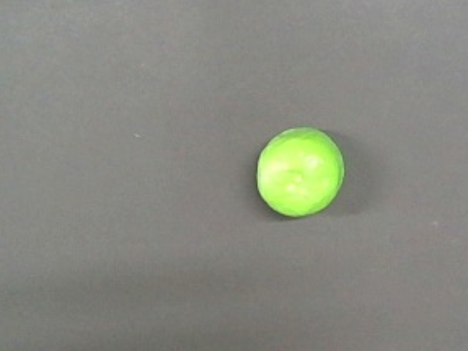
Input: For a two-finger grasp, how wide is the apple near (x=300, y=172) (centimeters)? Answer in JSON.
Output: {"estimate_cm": 7.6}
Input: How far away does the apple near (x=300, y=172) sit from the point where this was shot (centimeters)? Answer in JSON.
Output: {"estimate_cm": 51.3}
